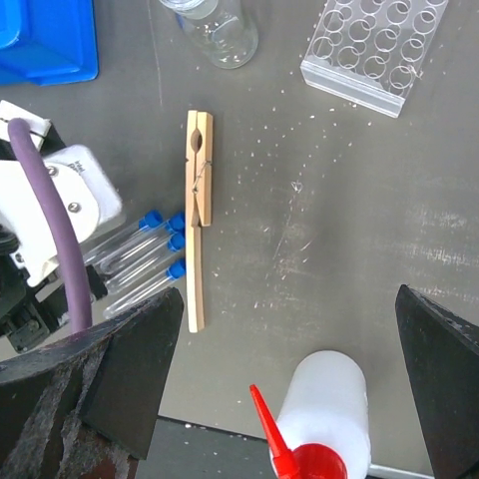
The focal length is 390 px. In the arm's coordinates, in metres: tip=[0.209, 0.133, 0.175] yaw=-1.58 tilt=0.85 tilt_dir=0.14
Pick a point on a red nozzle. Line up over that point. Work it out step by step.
Red nozzle: at (285, 464)
Going straight down, the gripper lands at: (324, 262)
Offset right in the picture ~ -0.005 m
Offset up in the picture ~ -0.083 m
Picture right, in the arm's axes = (cos(yaw), sin(yaw)) = (cos(-1.58), sin(-1.58)) = (-0.009, -1.000)
Picture up, in the arm's axes = (-sin(yaw), cos(yaw)) = (1.000, -0.009)
Move = offset right * picture right + offset up * picture up = -0.005 * (-0.009, -1.000) + (-0.083) * (1.000, -0.009) = (-0.083, 0.006) m
Target = tip + move = (0.209, 0.133) + (-0.083, 0.006) = (0.126, 0.139) m
Length of the move = sqrt((-0.083)**2 + 0.006**2) = 0.083 m
Lined up already (within 0.02 m)? 0.083 >= 0.02, so no
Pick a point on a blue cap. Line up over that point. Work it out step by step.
Blue cap: at (175, 271)
Going straight down, the gripper lands at: (324, 262)
Offset right in the picture ~ -0.121 m
Offset up in the picture ~ -0.009 m
Picture right, in the arm's axes = (cos(yaw), sin(yaw)) = (cos(-1.58), sin(-1.58)) = (-0.009, -1.000)
Picture up, in the arm's axes = (-sin(yaw), cos(yaw)) = (1.000, -0.009)
Move = offset right * picture right + offset up * picture up = -0.121 * (-0.009, -1.000) + (-0.009) * (1.000, -0.009) = (-0.008, 0.121) m
Target = tip + move = (0.209, 0.133) + (-0.008, 0.121) = (0.201, 0.254) m
Length of the move = sqrt((-0.008)**2 + 0.121**2) = 0.121 m
Lined up already (within 0.02 m)? 0.121 >= 0.02, so no
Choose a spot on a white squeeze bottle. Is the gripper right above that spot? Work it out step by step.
White squeeze bottle: at (319, 436)
Going straight down, the gripper lands at: (324, 262)
Offset right in the picture ~ 0.008 m
Offset up in the picture ~ -0.085 m
Picture right, in the arm's axes = (cos(yaw), sin(yaw)) = (cos(-1.58), sin(-1.58)) = (-0.009, -1.000)
Picture up, in the arm's axes = (-sin(yaw), cos(yaw)) = (1.000, -0.009)
Move = offset right * picture right + offset up * picture up = 0.008 * (-0.009, -1.000) + (-0.085) * (1.000, -0.009) = (-0.085, -0.007) m
Target = tip + move = (0.209, 0.133) + (-0.085, -0.007) = (0.124, 0.126) m
Length of the move = sqrt((-0.085)**2 + (-0.007)**2) = 0.085 m
Lined up (within 0.02 m)? 0.085 >= 0.02, so no
